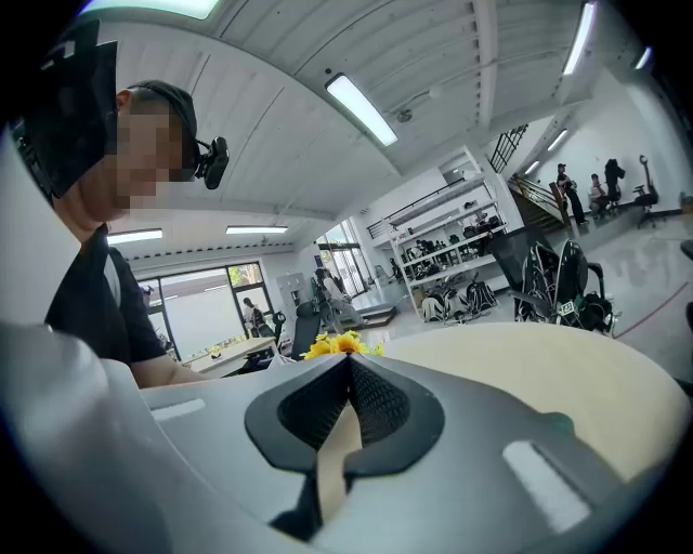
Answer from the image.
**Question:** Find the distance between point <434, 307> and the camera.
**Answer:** It's 2.299m away.

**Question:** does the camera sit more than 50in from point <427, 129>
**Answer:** yes

